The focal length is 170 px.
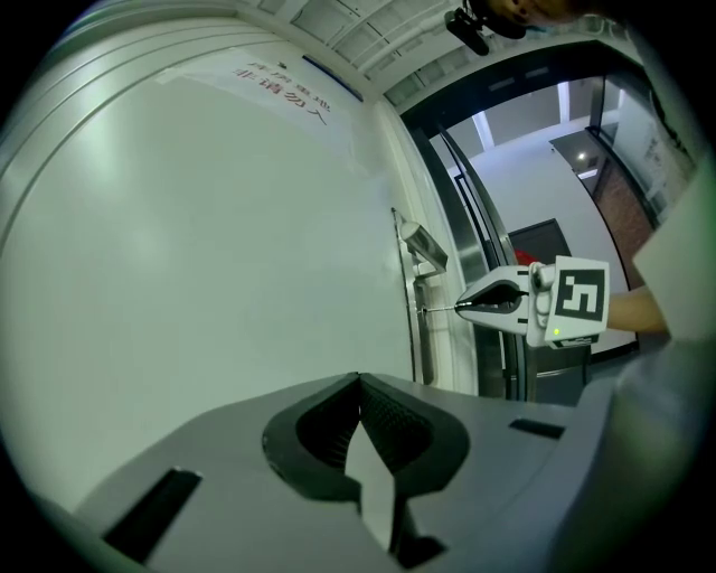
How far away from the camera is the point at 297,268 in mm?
138

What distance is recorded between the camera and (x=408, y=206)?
0.388m

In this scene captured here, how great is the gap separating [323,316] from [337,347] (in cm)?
3.1

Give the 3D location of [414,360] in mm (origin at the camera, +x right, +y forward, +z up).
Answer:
(80, 230, -109)

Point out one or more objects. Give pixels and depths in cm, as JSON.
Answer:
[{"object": "thin silver key", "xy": [437, 309], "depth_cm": 28.8}]

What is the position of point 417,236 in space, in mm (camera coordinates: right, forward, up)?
(62, 172, 54)

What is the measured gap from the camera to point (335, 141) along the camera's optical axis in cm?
23.3

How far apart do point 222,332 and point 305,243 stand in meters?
0.101

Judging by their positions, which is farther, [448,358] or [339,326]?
[448,358]

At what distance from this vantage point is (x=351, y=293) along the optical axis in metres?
0.177

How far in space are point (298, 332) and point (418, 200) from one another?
1.361 ft

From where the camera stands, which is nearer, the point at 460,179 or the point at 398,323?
the point at 398,323

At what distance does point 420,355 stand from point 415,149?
71.0 cm

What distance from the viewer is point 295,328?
12.4 centimetres

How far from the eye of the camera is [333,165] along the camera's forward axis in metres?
0.213

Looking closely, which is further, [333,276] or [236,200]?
[333,276]

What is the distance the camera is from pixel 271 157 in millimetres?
139

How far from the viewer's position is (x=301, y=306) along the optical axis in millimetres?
132
